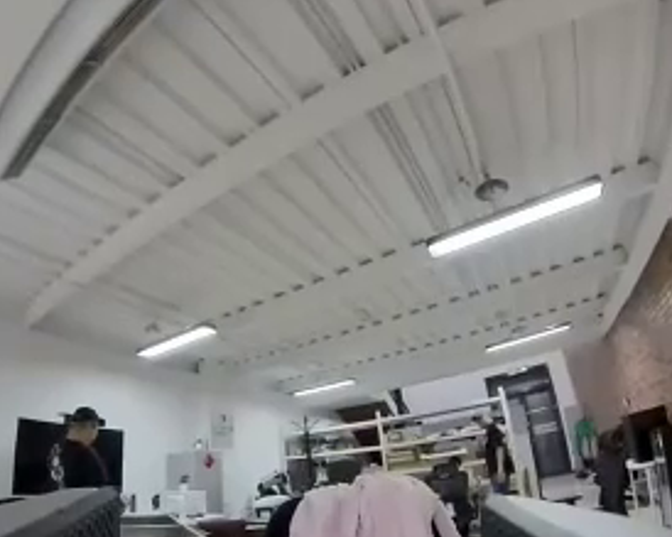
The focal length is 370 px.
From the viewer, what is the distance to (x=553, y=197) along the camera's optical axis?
7.005ft

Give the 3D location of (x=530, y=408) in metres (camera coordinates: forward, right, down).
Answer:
(4.959, 2.926, 1.999)

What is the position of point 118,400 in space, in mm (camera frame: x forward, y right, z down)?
(3956, -2711, 1634)

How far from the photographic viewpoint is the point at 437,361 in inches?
208.76

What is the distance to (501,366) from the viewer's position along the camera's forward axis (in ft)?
17.087

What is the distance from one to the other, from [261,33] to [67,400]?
13.605 ft

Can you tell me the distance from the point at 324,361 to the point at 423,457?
2051mm

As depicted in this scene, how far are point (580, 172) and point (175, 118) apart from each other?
9.249 feet

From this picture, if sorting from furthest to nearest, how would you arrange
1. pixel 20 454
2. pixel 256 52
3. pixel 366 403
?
pixel 366 403
pixel 20 454
pixel 256 52

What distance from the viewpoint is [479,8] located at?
1519 mm

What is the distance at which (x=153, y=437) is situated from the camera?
4165 millimetres

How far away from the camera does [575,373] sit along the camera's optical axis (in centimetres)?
483.1

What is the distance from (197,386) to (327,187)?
160.99 inches

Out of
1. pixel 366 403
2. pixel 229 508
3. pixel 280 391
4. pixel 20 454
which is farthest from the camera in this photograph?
pixel 280 391

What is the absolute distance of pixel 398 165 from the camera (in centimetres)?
237.9

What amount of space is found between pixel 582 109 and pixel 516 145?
0.480 m

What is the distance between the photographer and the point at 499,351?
511.1cm

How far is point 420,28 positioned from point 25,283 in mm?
3783

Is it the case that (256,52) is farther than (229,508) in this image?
No

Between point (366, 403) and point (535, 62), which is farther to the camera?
point (366, 403)

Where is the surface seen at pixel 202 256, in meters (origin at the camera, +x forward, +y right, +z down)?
(2.980, -1.120, -0.116)

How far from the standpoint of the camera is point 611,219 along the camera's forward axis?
10.384 feet

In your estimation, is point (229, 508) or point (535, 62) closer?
point (535, 62)
